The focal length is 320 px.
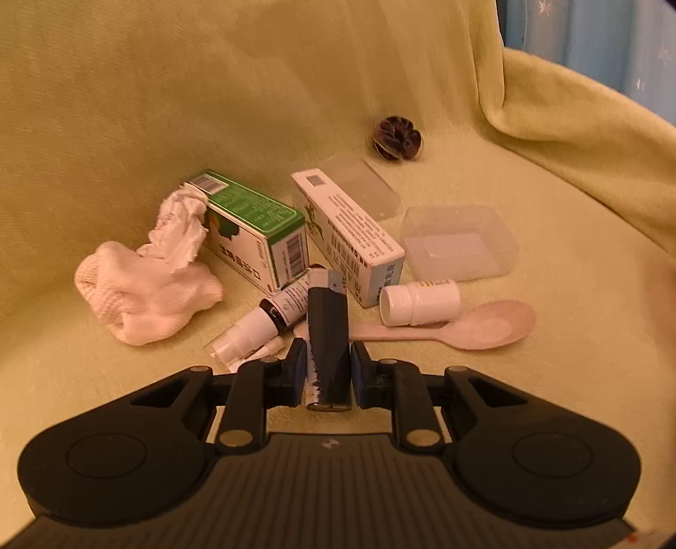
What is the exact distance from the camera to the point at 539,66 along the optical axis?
330 mm

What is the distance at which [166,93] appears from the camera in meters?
0.161

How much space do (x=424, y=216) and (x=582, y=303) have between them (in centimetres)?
17.3

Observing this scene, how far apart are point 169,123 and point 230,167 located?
65 millimetres

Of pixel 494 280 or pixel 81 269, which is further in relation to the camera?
pixel 494 280

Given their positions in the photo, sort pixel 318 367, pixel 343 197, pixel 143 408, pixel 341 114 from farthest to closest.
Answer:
pixel 341 114 > pixel 343 197 > pixel 318 367 > pixel 143 408

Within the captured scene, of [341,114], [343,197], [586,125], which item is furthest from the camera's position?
[586,125]

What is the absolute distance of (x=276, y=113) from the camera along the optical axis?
0.752ft

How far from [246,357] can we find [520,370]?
176mm

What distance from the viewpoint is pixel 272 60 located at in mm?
197

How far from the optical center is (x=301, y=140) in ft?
0.858

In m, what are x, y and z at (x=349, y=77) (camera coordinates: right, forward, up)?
(0.012, 0.252, 0.180)

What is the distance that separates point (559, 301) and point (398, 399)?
0.232 meters

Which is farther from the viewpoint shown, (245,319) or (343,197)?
(343,197)

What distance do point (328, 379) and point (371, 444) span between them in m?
0.070

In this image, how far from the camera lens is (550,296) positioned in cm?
23.3

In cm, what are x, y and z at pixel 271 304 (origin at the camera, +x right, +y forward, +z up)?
(-3.8, 17.8, -1.7)

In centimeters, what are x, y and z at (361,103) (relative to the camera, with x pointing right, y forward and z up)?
(2.4, 28.0, 16.6)

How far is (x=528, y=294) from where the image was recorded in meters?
0.234

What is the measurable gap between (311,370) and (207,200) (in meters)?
0.127

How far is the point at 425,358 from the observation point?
184 millimetres

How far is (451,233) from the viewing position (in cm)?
27.8

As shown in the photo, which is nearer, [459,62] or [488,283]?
[488,283]
